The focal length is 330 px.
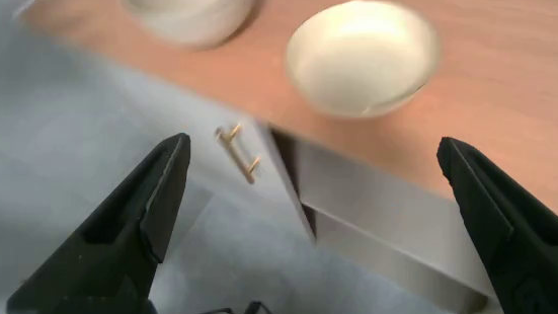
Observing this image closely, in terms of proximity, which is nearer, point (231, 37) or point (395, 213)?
point (231, 37)

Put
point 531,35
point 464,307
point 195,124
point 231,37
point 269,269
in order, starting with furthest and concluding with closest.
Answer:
point 269,269 > point 464,307 > point 195,124 > point 231,37 > point 531,35

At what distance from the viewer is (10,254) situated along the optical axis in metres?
0.684

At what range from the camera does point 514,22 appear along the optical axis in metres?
0.312

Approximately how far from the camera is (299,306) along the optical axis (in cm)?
94.5

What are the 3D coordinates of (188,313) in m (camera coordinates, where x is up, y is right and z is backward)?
(-0.467, -0.267, -1.002)

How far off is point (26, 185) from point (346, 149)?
0.667m

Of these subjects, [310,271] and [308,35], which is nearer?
[308,35]

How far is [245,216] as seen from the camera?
111.7 cm

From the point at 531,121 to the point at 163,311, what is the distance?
1.068m

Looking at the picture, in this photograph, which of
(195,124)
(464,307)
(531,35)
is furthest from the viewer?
(464,307)

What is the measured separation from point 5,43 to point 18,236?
0.377m

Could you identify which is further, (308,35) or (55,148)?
(55,148)

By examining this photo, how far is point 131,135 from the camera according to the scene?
2.642 feet

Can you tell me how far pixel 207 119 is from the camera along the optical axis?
489mm

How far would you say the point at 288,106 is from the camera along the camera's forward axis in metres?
0.333

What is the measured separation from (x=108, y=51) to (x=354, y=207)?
46.6cm

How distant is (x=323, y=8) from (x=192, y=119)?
0.856 ft

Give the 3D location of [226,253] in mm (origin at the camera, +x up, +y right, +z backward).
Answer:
(-309, -166, -1070)

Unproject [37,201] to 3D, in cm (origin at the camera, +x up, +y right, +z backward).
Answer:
(-8.9, -48.9, -69.1)

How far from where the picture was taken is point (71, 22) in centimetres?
49.8

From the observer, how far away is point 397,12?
324 mm

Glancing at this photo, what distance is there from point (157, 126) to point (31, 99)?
215 millimetres
